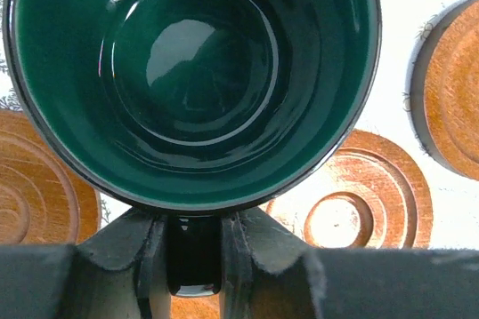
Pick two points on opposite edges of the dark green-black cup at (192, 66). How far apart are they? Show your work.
Real size ≈ 8.9 cm
Edge pixels: (9, 66), (375, 66)
Size in pixels = 375 - 9 = 366 px
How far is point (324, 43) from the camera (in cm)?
11.0
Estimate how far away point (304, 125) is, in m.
0.109
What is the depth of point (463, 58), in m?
0.208
